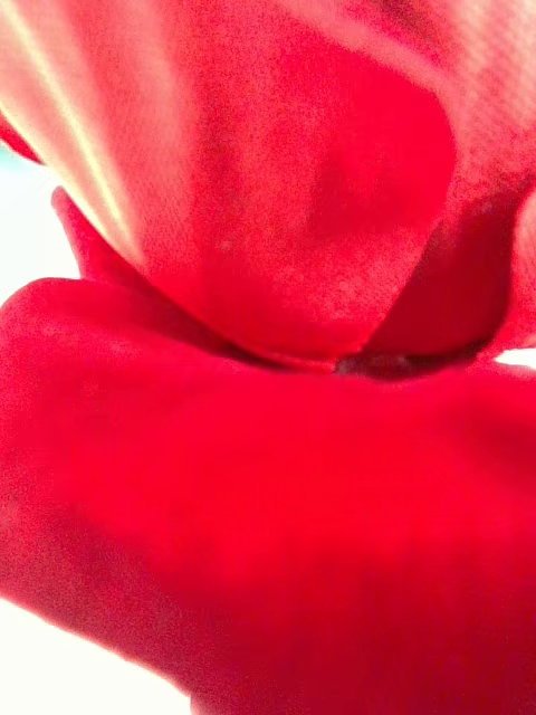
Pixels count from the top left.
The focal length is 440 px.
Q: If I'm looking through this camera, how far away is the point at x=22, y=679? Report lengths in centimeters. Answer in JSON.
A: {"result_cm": 37.1}
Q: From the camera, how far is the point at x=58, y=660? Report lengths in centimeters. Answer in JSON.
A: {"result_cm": 40.7}
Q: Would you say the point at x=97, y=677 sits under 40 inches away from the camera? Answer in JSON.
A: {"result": true}
